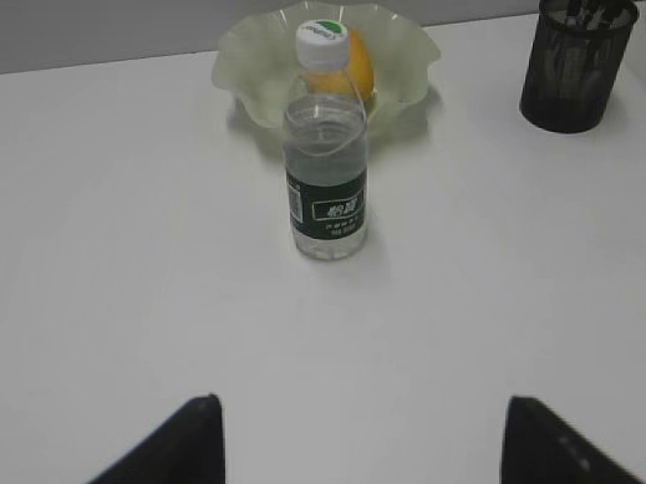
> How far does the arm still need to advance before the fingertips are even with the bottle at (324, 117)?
0.299m
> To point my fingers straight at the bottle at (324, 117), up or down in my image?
up
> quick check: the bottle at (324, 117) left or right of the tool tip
left
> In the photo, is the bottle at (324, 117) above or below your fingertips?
above
